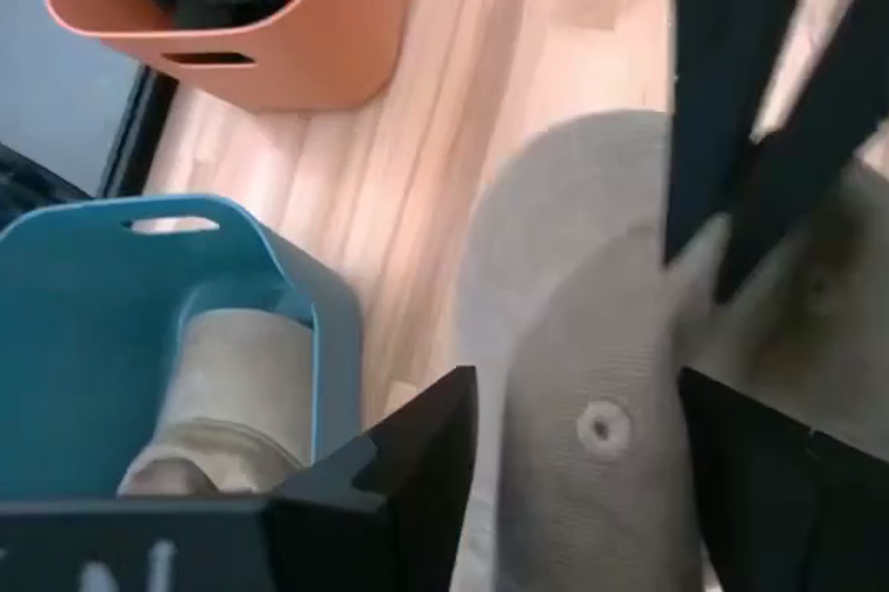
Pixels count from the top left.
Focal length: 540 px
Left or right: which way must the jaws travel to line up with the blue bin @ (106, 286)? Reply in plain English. To grasp the blue bin @ (106, 286), the jaws have to slide left.
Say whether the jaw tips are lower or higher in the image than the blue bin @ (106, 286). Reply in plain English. The jaw tips are lower in the image.
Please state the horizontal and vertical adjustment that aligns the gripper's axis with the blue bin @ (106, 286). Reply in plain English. Aligning the claw with the blue bin @ (106, 286) in the tool frame takes 0.280 meters to the left and 0.051 meters down.
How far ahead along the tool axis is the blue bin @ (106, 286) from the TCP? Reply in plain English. Projected onto the approach axis, the distance from the fingertips to the blue bin @ (106, 286) comes to 0.223 meters.
